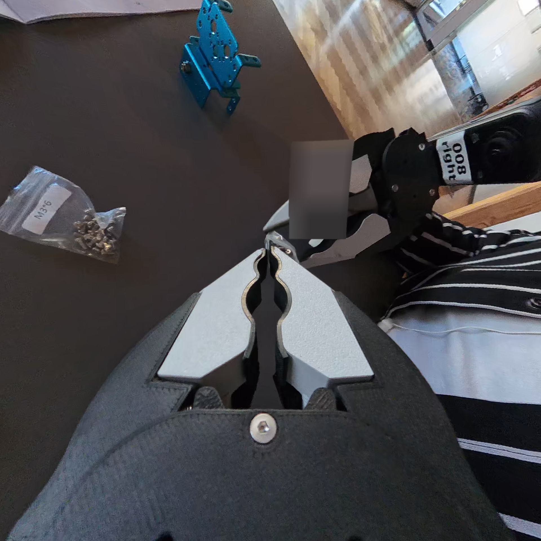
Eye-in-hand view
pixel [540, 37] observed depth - 445 cm.
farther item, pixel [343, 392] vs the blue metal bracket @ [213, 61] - The blue metal bracket @ [213, 61].
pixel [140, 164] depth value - 18 cm.
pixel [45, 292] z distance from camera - 13 cm.
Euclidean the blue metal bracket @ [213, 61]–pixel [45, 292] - 23 cm.
